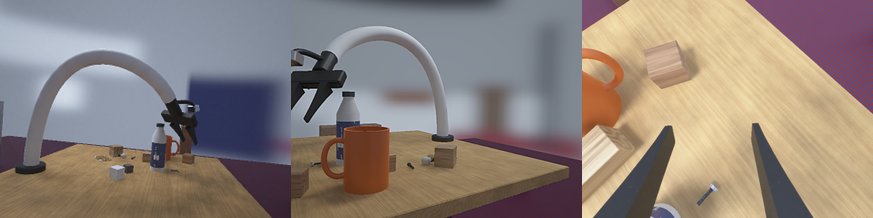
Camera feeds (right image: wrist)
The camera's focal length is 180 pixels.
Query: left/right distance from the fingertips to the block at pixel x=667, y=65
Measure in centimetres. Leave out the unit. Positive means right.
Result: -6.2
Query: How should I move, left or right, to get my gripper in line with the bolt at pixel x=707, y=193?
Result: left
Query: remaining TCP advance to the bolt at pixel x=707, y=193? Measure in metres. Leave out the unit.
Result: 0.035
